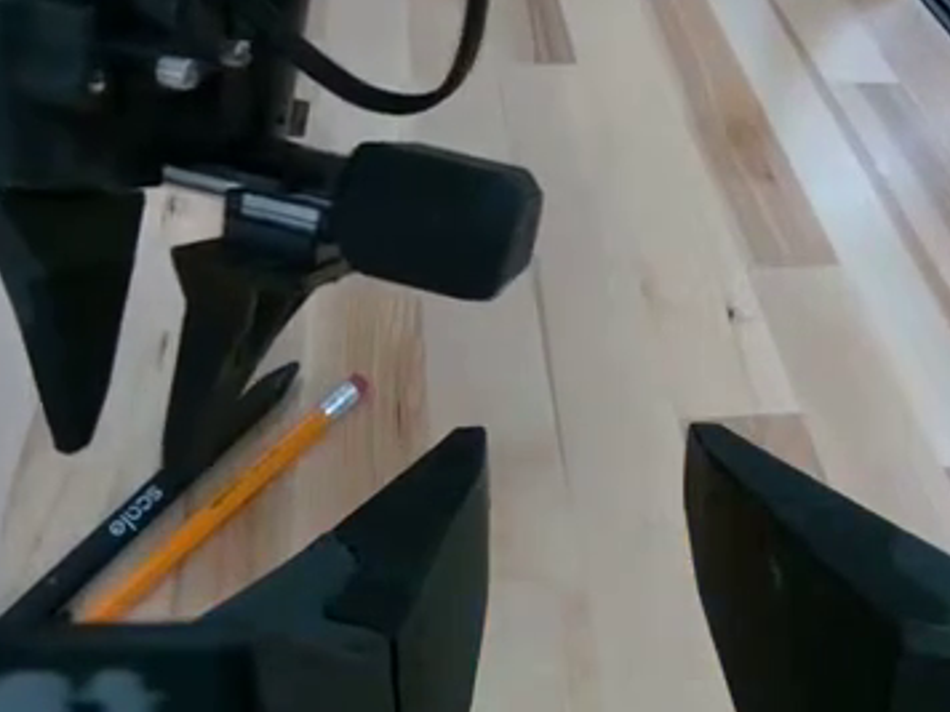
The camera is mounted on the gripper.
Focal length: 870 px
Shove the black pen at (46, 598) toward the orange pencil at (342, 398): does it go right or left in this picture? Right
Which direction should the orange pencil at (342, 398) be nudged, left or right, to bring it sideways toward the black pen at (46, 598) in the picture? Left
